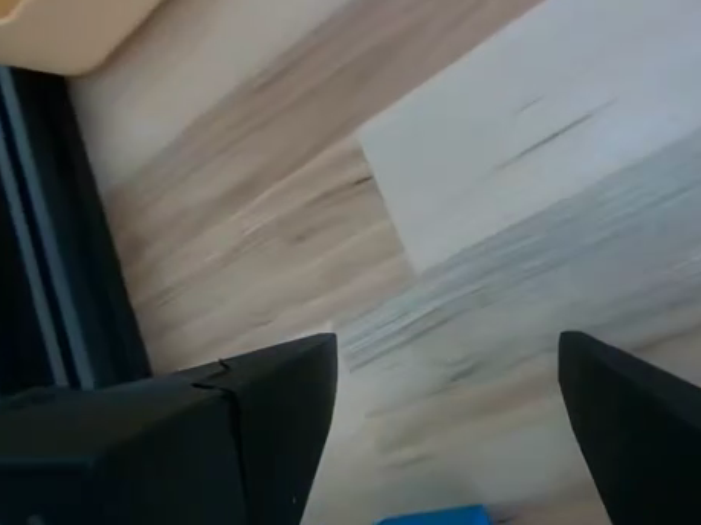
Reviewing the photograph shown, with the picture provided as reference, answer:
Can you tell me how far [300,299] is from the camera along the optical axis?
0.468 feet

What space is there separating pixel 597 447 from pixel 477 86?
0.085m

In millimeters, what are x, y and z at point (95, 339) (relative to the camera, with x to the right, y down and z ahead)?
(-83, 25, 171)

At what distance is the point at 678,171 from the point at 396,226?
6.5cm

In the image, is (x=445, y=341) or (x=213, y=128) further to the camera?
(x=213, y=128)

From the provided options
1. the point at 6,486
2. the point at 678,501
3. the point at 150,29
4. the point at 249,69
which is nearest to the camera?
the point at 6,486

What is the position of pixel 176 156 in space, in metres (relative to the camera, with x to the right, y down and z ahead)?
(-0.057, -0.035, 0.171)

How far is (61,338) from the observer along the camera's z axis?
0.172 metres

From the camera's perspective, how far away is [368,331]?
0.131 meters

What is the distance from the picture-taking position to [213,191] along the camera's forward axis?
16.2 centimetres

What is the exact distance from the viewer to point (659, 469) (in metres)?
0.066

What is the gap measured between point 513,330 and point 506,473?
3.3cm

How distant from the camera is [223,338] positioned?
0.157 metres

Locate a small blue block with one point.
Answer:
[429,524]

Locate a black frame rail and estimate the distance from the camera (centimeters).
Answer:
(2, 234), 19.1 centimeters

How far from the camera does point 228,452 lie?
6.2 cm

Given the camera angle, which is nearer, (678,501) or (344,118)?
(678,501)

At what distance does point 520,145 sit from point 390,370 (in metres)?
0.064

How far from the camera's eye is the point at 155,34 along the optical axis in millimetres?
179
